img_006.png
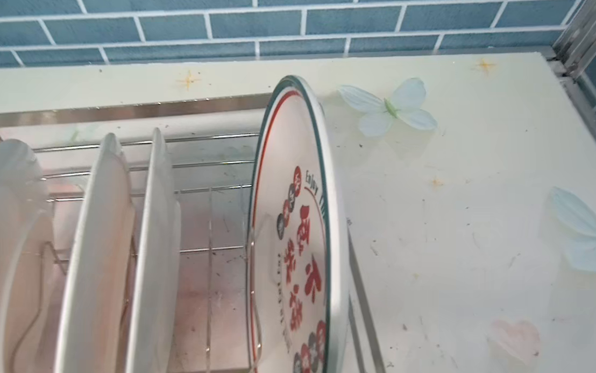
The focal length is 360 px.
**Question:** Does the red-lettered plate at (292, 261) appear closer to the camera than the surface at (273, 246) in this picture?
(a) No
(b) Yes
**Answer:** b

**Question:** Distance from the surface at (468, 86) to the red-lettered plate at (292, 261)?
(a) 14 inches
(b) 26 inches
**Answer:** a

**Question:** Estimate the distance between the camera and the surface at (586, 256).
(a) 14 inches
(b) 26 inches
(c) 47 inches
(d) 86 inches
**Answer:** a

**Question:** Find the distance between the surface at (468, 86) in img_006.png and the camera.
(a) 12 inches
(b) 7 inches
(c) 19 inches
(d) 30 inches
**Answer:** c

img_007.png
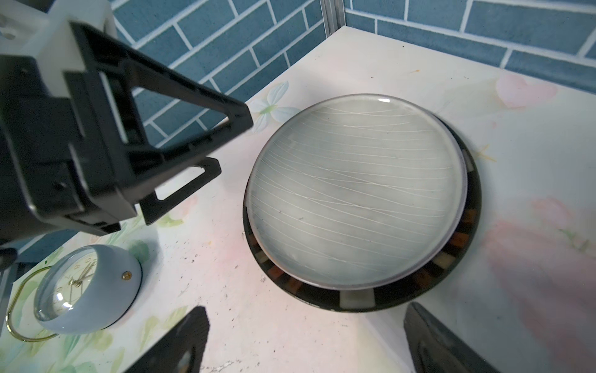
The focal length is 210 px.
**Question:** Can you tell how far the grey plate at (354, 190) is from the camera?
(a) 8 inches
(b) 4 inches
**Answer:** a

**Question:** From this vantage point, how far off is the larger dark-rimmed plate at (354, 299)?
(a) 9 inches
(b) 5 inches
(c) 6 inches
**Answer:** c

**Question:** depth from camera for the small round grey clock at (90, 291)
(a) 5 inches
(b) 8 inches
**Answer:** b

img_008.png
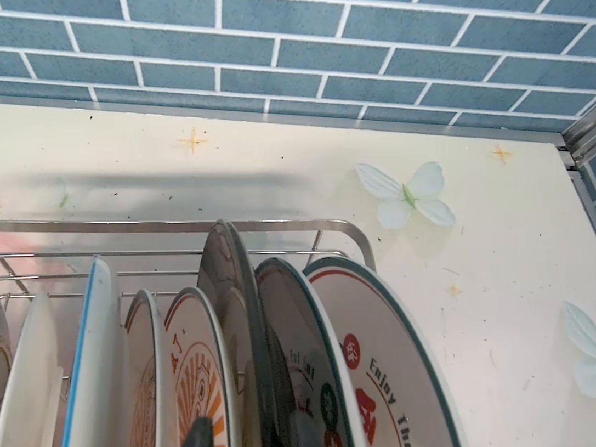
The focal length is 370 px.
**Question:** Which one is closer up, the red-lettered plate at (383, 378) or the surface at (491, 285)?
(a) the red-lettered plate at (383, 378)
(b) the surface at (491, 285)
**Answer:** a

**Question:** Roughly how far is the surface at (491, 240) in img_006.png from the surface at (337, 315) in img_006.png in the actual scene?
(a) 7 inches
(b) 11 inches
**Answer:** b

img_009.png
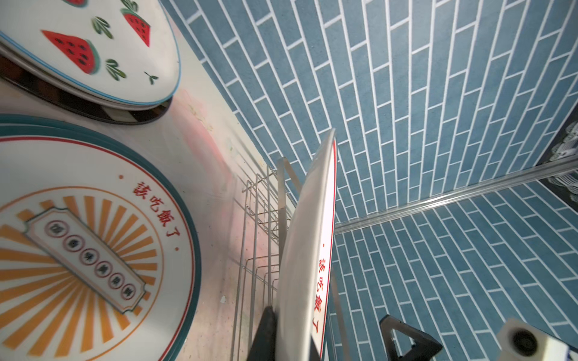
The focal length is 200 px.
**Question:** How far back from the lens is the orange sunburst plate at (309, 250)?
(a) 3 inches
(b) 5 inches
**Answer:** a

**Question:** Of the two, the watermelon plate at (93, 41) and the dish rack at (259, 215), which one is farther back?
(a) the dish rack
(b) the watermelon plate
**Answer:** a

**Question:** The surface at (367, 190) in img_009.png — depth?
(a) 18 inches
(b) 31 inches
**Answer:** b

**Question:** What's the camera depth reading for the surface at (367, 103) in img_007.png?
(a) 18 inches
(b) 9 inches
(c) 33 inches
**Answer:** b

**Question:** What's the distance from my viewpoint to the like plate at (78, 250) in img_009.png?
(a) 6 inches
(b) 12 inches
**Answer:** a

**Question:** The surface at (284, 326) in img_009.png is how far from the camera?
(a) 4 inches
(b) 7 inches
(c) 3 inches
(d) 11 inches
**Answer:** c

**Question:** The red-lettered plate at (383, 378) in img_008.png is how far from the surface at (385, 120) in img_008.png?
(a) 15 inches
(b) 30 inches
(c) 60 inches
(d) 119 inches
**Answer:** a

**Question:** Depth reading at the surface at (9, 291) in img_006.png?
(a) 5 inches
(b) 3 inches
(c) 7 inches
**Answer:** c

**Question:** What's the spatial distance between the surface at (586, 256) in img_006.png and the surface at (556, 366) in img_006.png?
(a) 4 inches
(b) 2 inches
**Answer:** a

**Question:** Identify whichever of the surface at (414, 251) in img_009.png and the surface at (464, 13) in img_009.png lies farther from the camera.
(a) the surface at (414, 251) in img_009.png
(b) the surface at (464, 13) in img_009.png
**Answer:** a

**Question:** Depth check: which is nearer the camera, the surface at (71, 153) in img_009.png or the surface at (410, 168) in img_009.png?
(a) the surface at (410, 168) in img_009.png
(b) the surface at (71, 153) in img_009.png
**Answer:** b

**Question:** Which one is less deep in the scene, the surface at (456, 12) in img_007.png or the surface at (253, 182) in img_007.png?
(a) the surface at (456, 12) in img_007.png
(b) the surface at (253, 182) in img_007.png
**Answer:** b

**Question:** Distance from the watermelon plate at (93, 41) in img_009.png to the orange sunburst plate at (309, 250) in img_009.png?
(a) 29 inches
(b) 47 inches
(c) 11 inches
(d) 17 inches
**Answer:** c

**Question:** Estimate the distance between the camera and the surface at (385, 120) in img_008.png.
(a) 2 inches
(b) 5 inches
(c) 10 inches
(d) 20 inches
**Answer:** d

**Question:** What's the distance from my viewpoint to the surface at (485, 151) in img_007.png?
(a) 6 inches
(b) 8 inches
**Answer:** b

